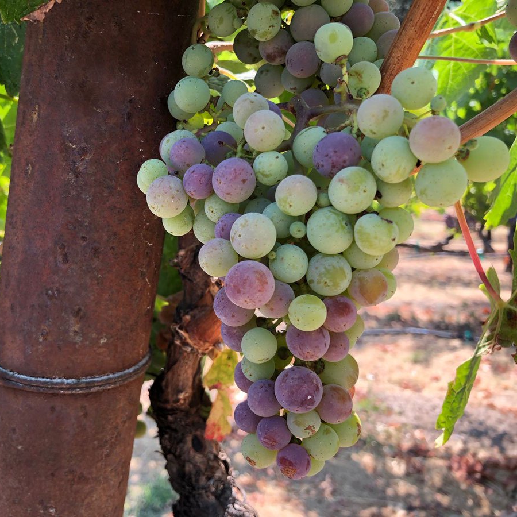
Input: In this picture, how far from the camera is the grape stem at (474, 254), in cm?
Output: 35.7 centimetres.
Input: How far back from the lens is the green grape at (441, 183), in cm?
Output: 24.6 centimetres.
Input: At what distance from the camera does the point at (112, 163) appear, in cm?
Output: 31.3 centimetres.
Input: Check which of the point at (288, 288) and the point at (186, 311) is farther from the camera.
Output: The point at (186, 311).
Input: Q: distance between the green grape at (441, 183) and the purple grape at (335, 154), in cm?
Output: 3.1 centimetres.
Input: Give the depth of the purple grape at (335, 154) relative to the camera. In cm, please.
Output: 25.7 centimetres.
